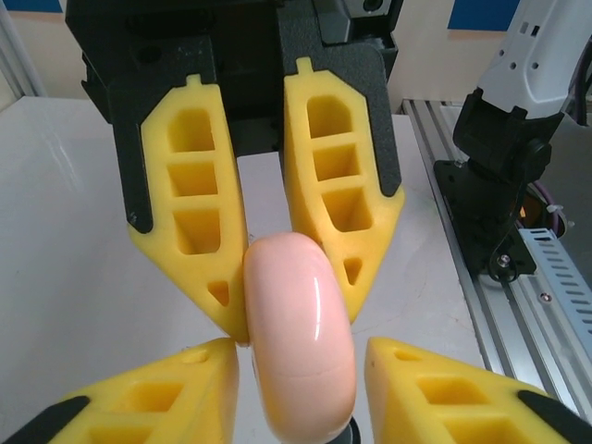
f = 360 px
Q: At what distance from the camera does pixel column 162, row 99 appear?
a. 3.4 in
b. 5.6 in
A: a.
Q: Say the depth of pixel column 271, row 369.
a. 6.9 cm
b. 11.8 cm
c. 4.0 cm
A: a.
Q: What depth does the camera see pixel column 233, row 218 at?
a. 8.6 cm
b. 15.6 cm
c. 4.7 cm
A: a.
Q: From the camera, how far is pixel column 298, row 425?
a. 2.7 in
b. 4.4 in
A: a.
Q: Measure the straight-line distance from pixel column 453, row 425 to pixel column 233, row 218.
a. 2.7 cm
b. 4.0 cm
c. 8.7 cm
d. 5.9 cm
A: d.
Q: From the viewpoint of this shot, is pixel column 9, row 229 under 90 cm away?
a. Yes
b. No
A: a.
